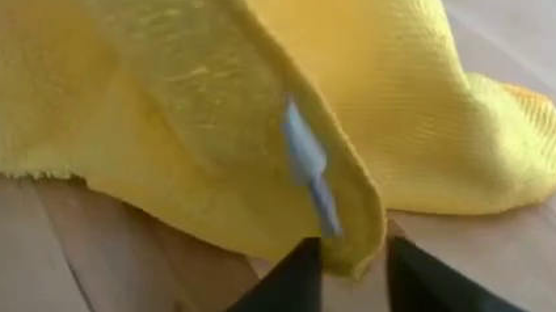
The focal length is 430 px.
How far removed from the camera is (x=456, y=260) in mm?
120

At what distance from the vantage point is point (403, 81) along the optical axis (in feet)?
0.364

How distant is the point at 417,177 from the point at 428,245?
2.2 centimetres

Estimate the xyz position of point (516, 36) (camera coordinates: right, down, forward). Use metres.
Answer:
(0.105, -0.053, 0.180)

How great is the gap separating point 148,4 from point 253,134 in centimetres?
3.4

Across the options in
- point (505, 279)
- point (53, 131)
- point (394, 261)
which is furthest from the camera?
point (53, 131)

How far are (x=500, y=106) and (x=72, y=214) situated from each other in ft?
0.448

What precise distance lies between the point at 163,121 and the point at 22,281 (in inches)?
2.48

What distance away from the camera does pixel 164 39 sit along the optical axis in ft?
0.307

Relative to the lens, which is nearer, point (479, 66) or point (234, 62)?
point (234, 62)

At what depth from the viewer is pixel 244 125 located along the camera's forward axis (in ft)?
0.324

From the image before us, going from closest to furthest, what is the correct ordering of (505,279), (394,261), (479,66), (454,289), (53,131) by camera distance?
(454,289) < (394,261) < (505,279) < (53,131) < (479,66)

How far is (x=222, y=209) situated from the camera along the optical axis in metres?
0.118

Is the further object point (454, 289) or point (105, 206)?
point (105, 206)

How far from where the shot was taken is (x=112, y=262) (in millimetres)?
128

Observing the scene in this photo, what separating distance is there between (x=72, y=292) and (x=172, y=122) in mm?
59

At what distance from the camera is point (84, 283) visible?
12.5cm

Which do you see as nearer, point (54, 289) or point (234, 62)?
point (234, 62)

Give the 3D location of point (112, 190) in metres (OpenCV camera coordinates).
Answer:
(-0.051, 0.011, 0.136)

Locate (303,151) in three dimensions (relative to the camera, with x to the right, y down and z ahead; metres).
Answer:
(0.006, -0.001, 0.094)

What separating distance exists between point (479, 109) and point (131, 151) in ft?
0.320

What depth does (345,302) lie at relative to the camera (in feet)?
0.379

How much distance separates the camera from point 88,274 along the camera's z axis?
126mm
